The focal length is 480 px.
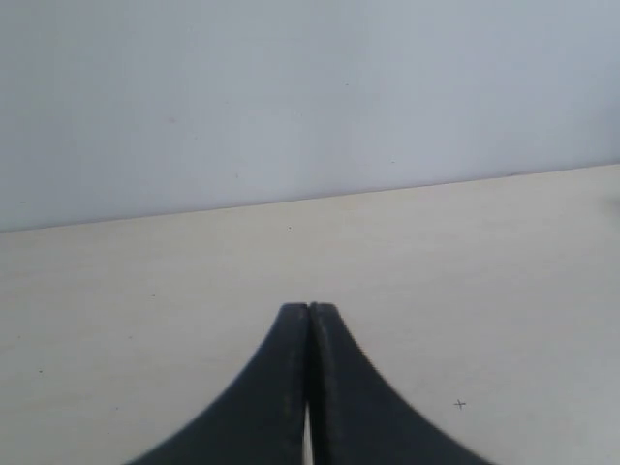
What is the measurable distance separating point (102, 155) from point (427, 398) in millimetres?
467

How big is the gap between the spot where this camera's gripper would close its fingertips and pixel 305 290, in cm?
37.7

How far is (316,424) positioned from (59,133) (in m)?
0.580

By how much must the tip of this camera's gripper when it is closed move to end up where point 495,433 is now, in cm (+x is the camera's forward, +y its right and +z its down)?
(22.9, 13.4, 12.9)

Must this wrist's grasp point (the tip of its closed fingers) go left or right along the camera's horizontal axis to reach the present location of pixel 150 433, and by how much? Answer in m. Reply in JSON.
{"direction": "left", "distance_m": 0.110}

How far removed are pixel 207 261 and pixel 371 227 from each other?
0.725 feet

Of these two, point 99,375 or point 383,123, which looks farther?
point 383,123

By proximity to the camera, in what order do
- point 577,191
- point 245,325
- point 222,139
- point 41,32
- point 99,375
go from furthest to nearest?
point 577,191, point 222,139, point 41,32, point 245,325, point 99,375

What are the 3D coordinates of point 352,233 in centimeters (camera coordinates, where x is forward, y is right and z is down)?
(61.1, 5.7, 2.9)

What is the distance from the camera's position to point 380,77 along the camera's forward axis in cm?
65.6

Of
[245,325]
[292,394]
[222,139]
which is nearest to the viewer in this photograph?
[292,394]

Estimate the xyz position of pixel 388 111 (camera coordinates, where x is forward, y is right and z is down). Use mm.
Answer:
(686, 117, -143)

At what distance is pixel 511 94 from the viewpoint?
0.735 metres

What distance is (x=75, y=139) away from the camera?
0.579 meters

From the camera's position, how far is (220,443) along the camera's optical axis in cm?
6.2

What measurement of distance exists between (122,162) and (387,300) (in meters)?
0.373

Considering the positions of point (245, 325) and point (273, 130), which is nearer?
point (245, 325)

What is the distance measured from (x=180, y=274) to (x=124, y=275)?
0.057m

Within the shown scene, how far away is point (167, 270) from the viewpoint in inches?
20.21

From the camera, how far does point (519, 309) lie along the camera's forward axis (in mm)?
485

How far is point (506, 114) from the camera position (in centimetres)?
75.2

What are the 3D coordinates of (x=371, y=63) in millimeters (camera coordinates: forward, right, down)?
(643, 86, -198)

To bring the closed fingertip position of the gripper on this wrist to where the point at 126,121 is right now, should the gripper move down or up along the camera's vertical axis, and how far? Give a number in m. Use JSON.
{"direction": "up", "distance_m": 0.141}

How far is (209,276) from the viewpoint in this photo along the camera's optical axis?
50.8cm

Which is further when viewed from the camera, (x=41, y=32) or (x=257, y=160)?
(x=257, y=160)

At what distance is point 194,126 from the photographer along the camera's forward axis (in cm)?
61.4

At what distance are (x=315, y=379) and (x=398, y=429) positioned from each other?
1.16 inches
